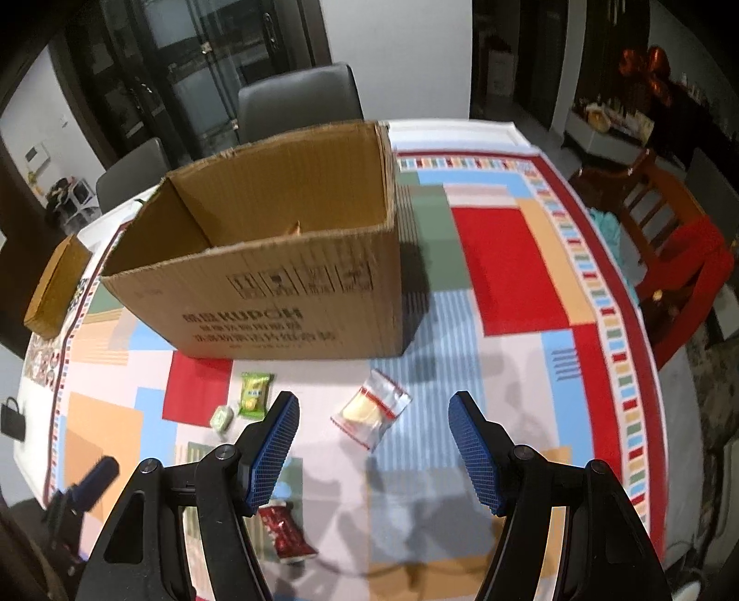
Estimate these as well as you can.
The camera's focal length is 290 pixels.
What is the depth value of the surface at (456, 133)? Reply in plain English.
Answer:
About 45.2 centimetres.
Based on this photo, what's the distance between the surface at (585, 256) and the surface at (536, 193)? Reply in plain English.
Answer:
Straight line: 12.9 centimetres.
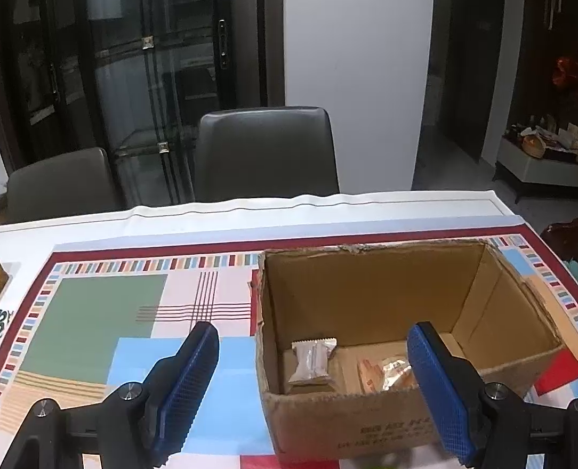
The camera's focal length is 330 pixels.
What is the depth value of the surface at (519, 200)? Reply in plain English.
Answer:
About 200.7 centimetres.
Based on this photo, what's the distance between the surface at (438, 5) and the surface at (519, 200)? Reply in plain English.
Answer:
Straight line: 216.5 centimetres.
